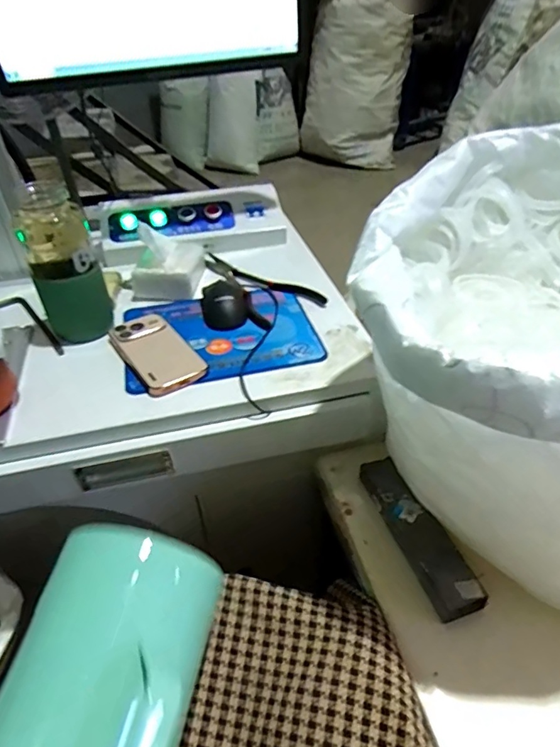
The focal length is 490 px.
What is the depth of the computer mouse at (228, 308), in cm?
72.1
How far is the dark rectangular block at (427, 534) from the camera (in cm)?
55.6
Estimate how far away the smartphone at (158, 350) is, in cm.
64.0
